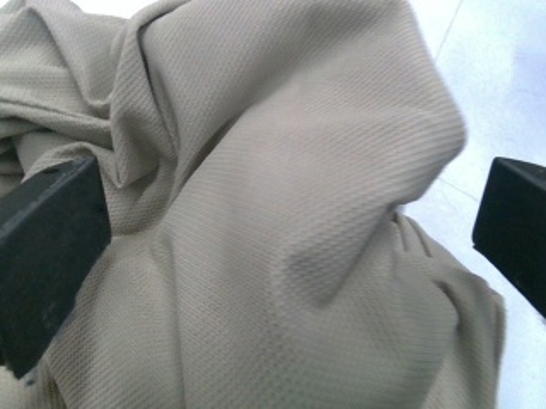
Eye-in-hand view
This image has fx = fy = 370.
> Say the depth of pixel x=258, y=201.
6.8 cm
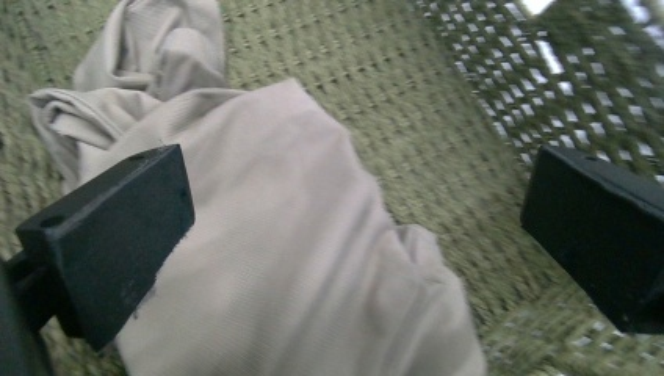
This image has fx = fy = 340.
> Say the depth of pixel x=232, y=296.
13.4 cm
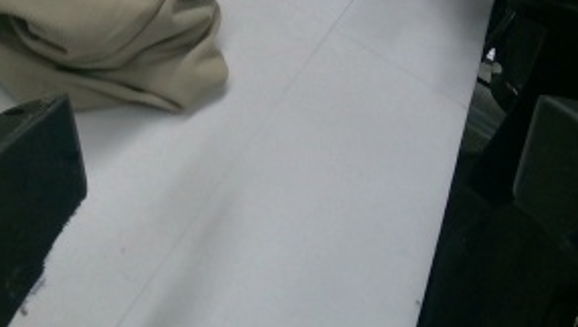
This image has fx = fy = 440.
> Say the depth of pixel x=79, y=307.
15.9 cm
